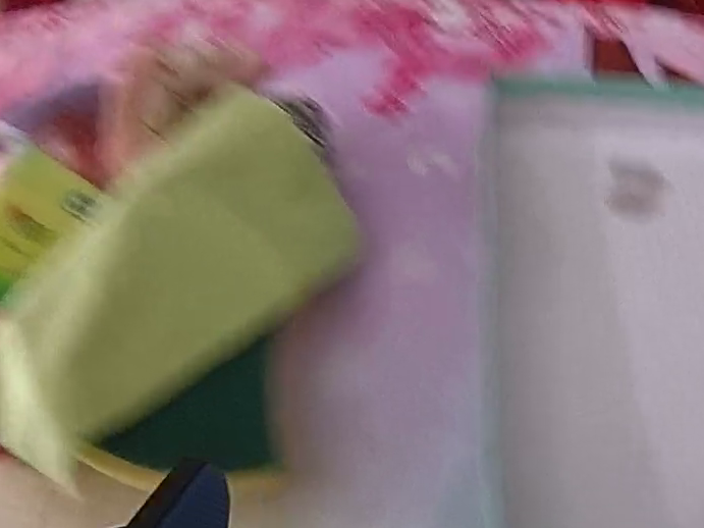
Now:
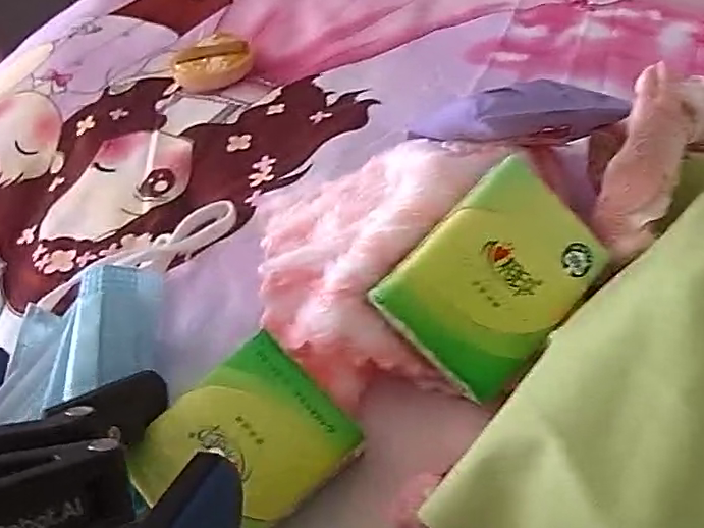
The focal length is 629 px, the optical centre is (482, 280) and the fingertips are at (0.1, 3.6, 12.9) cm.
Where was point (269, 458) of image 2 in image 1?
out of view
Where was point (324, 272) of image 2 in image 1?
out of view
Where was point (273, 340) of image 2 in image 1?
out of view
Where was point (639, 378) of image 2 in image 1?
[74, 274]
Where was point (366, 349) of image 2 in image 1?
out of view
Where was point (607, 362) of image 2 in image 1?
[58, 268]
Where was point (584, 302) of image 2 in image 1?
[73, 233]
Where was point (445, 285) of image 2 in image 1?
out of view
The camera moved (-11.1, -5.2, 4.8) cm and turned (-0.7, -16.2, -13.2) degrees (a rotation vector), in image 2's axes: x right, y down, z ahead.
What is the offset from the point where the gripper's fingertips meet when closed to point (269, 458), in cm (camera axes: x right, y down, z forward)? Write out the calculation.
Same point in image 1: out of view, so can't triangulate
Depth by eye ≈ 16.4 cm
Right of the camera ≈ -6.0 cm
Down from the camera ≈ 5.0 cm
From the fingertips = (right, down, depth) − fingertips = (-6.0, 5.0, 16.4) − (0.1, 3.6, 12.9) = (-6.1, 1.4, 3.5) cm
Is that point where the fingertips would close? no
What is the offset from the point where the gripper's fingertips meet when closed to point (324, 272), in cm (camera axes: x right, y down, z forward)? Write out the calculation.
Same point in image 1: out of view, so can't triangulate
Depth by eye ≈ 19.1 cm
Right of the camera = (x − centre x) × depth ÷ focal length = (324 − 482) × 19.1 ÷ 629 = -4.8 cm
Down from the camera = (y − centre y) × depth ÷ focal length = (272 − 280) × 19.1 ÷ 629 = -0.2 cm
From the fingertips = (right, down, depth) − fingertips = (-4.8, -0.2, 19.1) − (0.1, 3.6, 12.9) = (-4.9, -3.8, 6.2) cm
Is that point where the fingertips would close? no
